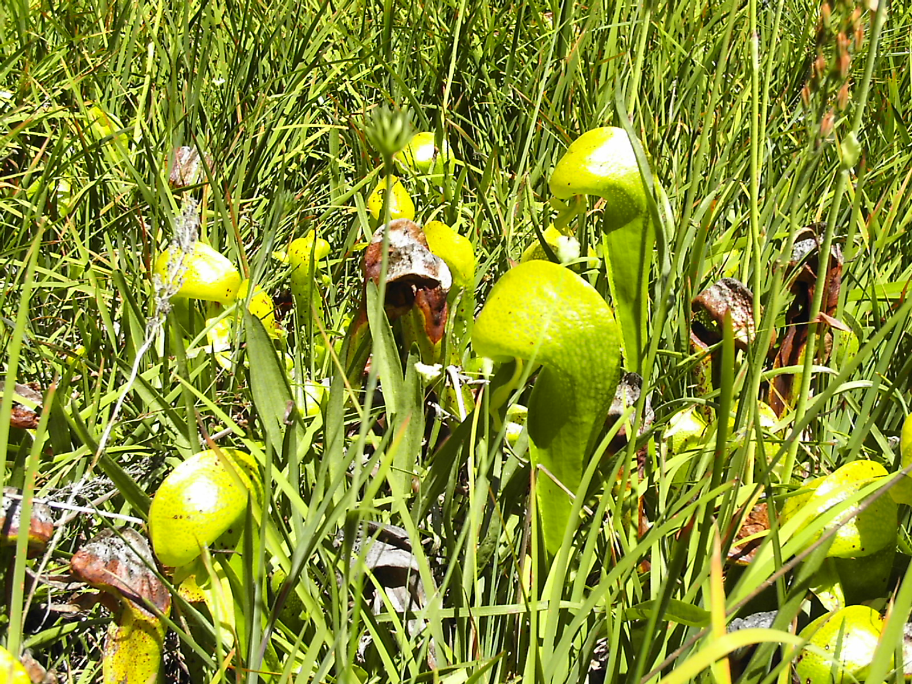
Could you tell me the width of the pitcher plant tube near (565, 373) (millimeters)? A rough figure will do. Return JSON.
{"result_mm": 65}

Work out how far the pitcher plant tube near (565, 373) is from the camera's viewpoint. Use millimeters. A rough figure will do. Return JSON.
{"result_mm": 616}

